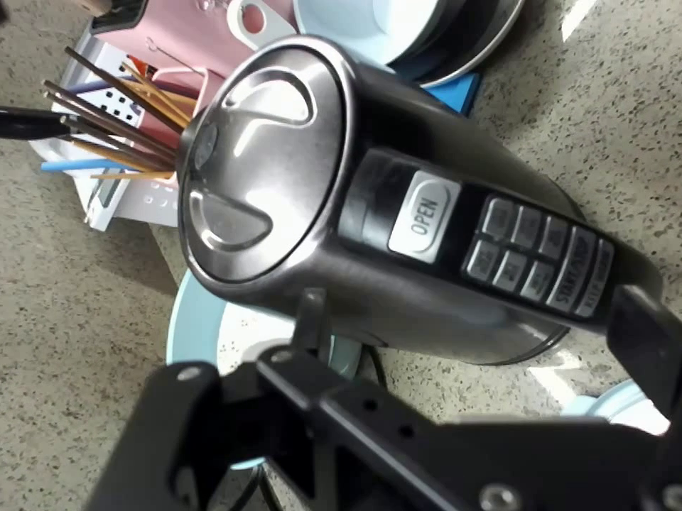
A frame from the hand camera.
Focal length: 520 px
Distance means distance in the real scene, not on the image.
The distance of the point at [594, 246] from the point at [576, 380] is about 19.8 cm.
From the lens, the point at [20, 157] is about 72.4 cm away.
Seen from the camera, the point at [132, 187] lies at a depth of 62.3 cm.
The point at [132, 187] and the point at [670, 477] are 63.3 cm apart.
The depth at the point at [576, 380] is 34.5 cm.
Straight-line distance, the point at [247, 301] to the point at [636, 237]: 27.0 cm.
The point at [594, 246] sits 18.2 cm from the camera.
